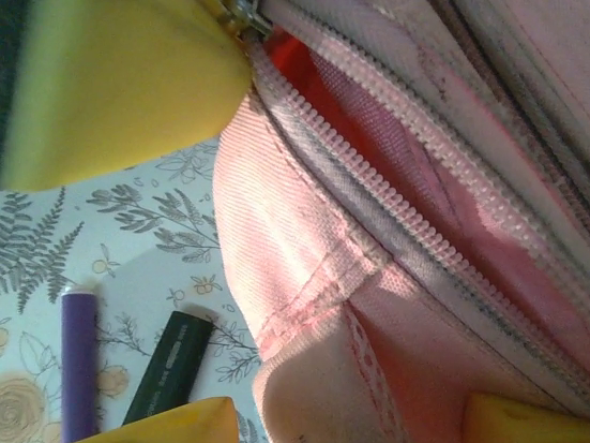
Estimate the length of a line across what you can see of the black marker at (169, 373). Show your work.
True span: about 2.4 cm
Edges: (149, 364), (193, 384)
Span in the image = sqrt((193 - 149)^2 + (384 - 364)^2) = 48 px
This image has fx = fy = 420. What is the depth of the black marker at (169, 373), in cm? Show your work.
Distance from the camera = focal length * true span / span in the image = 420 * 2.4 / 48 = 21.0 cm
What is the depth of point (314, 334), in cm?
8.6
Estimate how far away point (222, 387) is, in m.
0.22
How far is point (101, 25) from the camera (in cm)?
4.7
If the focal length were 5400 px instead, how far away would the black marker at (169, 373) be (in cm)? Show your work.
Distance from the camera = focal length * true span / span in the image = 5400 * 2.4 / 48 = 270.0 cm
